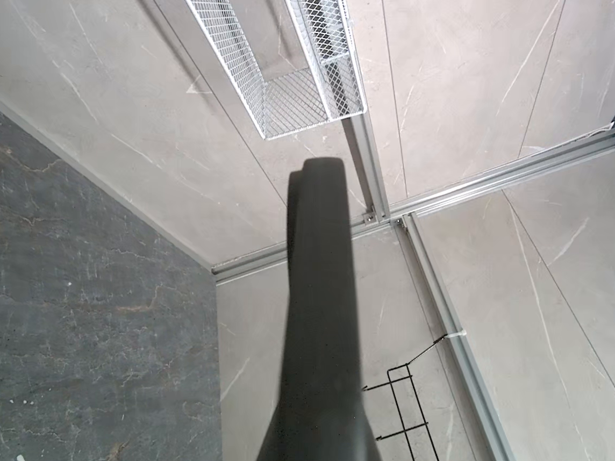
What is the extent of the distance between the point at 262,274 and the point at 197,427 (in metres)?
0.344

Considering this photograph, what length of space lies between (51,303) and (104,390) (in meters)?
0.123

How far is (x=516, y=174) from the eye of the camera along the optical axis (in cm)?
78.8

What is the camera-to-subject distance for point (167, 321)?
0.639 m

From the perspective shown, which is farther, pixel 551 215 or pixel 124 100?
pixel 551 215

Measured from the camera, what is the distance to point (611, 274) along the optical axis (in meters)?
0.664

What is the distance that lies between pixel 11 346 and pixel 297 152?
1.480ft

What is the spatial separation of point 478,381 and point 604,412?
19.5 cm

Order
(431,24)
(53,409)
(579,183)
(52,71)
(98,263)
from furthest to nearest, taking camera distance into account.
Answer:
(579,183) → (98,263) → (431,24) → (52,71) → (53,409)

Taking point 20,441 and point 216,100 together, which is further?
point 216,100

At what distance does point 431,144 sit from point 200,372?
23.46 inches

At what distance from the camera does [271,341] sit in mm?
817

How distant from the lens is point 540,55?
0.558m

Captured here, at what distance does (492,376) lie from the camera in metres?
0.654

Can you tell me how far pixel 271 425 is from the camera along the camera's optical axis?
0.072 metres

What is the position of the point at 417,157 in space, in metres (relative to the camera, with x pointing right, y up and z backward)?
(0.222, 0.138, -0.710)

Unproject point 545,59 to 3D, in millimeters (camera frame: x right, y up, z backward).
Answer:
(391, 262, -566)

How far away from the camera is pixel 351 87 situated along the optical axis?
1.421 ft

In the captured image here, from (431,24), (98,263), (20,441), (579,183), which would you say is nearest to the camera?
(20,441)

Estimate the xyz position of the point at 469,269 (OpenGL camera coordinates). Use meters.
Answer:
(0.341, -0.076, -0.750)

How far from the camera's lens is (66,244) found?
480 mm

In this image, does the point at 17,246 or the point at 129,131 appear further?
the point at 129,131

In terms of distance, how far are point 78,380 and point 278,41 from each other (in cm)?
46.1
